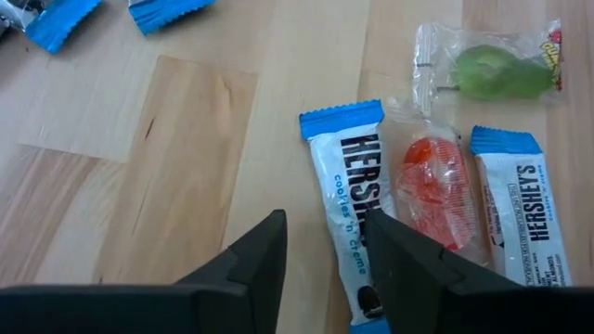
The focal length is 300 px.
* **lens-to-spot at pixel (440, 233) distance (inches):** 5
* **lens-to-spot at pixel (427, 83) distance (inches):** 5
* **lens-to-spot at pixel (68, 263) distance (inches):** 4
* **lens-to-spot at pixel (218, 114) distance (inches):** 5
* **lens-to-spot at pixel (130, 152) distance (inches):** 5
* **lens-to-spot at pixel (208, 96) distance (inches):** 5
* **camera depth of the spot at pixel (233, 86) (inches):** 5
